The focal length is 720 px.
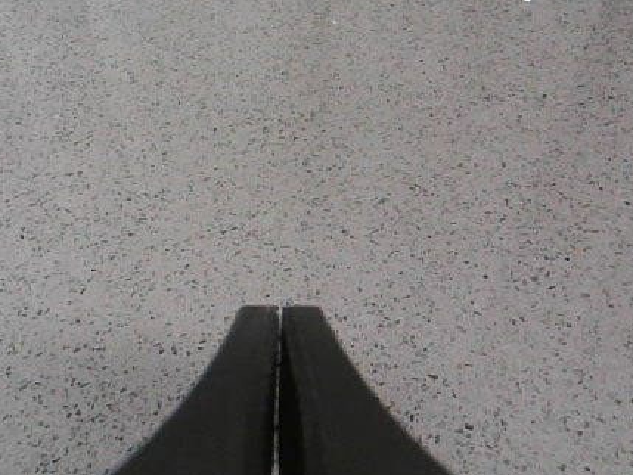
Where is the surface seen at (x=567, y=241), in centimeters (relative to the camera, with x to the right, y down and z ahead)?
(11.8, 0.1, 35.1)

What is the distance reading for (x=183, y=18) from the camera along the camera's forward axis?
1.568 feet

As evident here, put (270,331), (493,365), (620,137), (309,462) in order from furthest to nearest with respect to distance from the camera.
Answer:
(620,137)
(493,365)
(270,331)
(309,462)

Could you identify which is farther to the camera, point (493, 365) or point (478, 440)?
point (493, 365)

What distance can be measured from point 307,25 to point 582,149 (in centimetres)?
19.1

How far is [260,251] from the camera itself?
0.34m

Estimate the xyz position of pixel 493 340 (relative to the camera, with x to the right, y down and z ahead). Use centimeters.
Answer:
(7.4, 4.3, 31.5)

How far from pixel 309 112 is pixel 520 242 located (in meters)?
0.14

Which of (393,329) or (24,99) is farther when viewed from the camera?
(24,99)

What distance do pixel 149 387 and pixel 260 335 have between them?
0.21 m

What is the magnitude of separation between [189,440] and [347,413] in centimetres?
1.8

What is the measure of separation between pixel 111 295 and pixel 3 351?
1.95 inches

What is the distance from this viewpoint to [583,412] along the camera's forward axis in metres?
0.29

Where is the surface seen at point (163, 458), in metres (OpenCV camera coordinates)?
(-0.015, 0.021, 0.072)

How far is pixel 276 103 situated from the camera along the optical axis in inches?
16.49

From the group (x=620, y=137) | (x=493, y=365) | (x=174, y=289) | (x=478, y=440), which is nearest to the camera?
(x=478, y=440)

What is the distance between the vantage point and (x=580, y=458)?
28.3cm

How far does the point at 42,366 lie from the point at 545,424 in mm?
202

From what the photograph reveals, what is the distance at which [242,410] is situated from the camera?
82 mm

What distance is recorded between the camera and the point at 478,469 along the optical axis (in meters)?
0.28

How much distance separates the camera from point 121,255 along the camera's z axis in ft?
1.12

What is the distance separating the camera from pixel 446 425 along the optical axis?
29.0 cm

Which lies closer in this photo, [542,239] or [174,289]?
[174,289]
